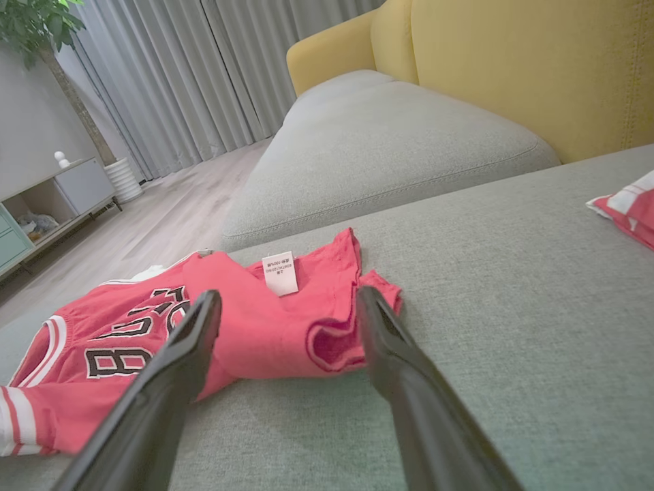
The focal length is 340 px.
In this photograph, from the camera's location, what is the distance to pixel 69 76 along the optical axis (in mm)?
2965

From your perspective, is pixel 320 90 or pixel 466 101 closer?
pixel 466 101

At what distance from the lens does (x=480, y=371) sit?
0.546ft

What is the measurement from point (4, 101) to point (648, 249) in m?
3.511

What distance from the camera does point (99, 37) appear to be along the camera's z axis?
10.151ft

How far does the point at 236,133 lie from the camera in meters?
3.529

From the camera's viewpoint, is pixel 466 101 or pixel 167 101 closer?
pixel 466 101

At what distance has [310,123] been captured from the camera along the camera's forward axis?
109.9 cm

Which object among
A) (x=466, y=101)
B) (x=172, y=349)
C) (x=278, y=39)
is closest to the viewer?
(x=172, y=349)

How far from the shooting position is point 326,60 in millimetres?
2497

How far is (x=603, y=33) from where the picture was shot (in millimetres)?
436

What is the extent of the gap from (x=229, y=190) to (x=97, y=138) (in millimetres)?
1668

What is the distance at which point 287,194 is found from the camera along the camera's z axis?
1.946 feet

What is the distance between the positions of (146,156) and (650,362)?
4.181m

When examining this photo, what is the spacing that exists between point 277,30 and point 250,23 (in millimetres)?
253

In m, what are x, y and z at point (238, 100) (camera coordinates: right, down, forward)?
(-0.885, -1.442, 3.394)

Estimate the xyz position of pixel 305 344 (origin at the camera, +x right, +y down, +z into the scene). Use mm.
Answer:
(-9, 41, 136)

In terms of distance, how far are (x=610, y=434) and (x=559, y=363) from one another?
3.4 cm

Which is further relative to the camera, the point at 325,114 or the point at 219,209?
the point at 219,209

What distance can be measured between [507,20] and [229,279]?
0.675m

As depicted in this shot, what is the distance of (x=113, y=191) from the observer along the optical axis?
2698mm

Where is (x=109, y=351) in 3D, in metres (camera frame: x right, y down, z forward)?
(-0.170, 0.083, 0.239)

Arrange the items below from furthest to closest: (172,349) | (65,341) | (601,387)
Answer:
(65,341)
(601,387)
(172,349)
